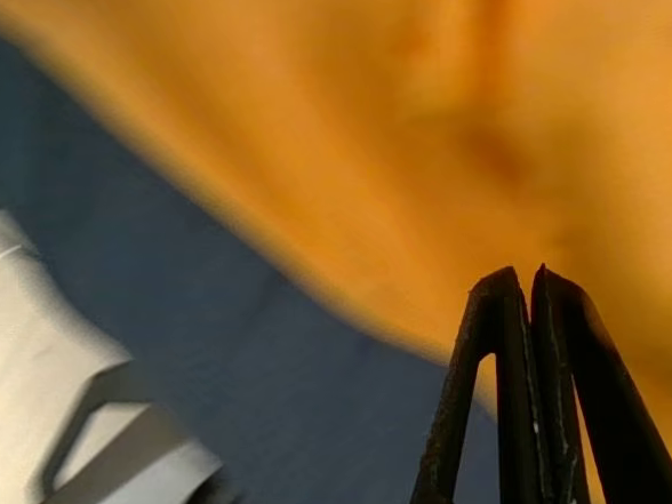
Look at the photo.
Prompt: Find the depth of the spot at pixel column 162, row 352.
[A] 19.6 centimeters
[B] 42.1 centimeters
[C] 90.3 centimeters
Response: A

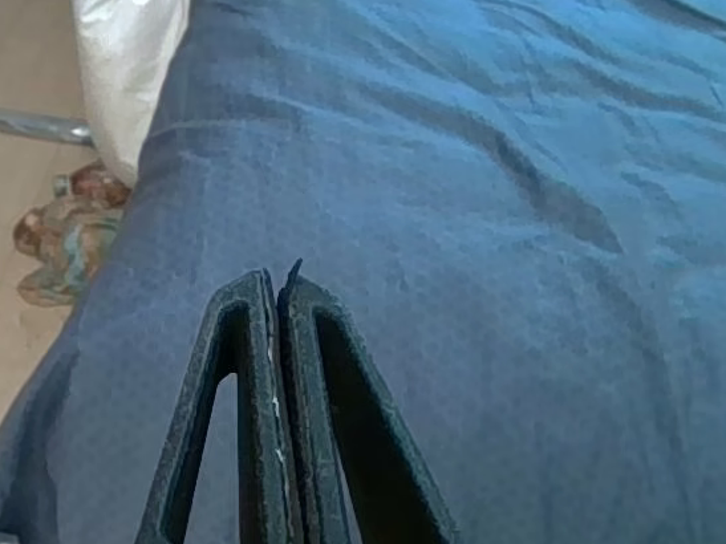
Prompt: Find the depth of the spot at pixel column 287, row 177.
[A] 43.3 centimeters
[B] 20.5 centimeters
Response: A

